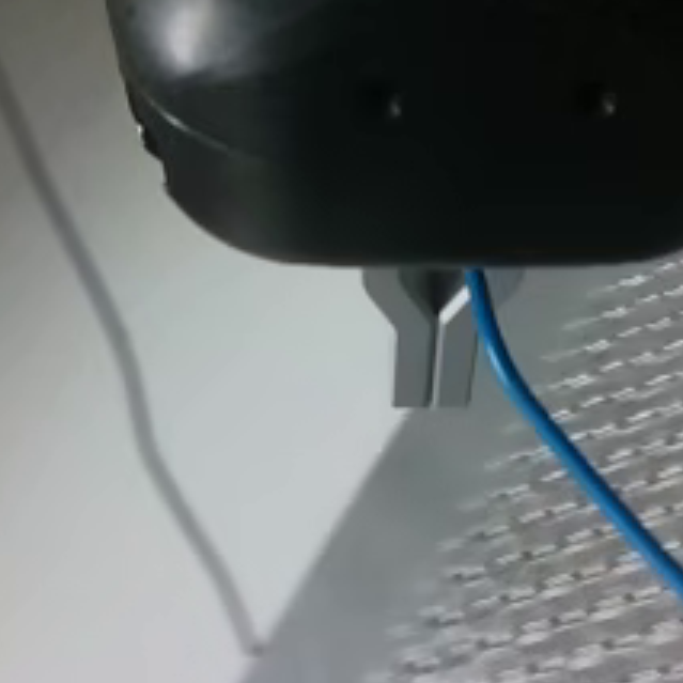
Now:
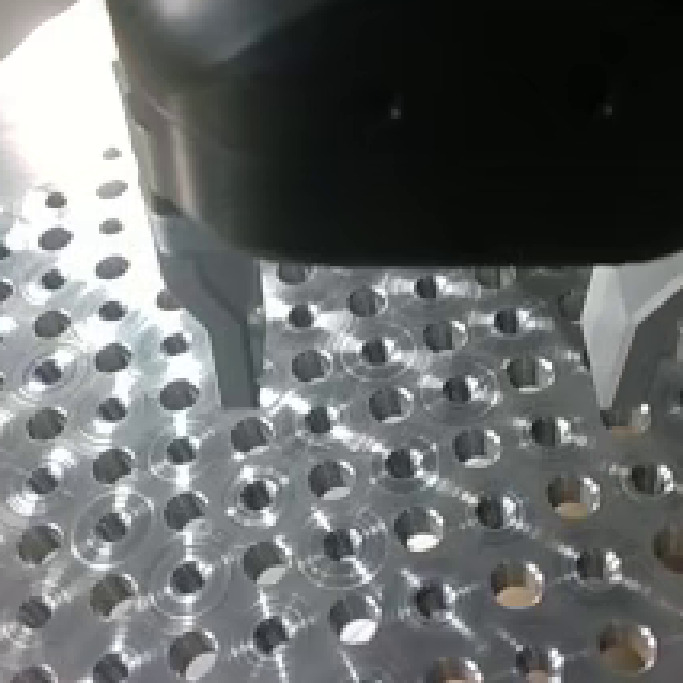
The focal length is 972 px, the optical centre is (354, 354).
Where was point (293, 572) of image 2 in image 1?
out of view
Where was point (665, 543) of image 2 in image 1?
out of view
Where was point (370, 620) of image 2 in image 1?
out of view
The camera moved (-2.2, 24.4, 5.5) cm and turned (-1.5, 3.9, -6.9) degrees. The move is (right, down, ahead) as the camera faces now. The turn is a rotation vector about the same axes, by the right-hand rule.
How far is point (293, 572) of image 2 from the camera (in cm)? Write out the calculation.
In image 1: out of view, so can't triangulate
Estimated depth ≈ 17.5 cm
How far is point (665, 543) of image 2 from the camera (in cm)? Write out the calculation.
In image 1: out of view, so can't triangulate
Estimated depth ≈ 17.0 cm
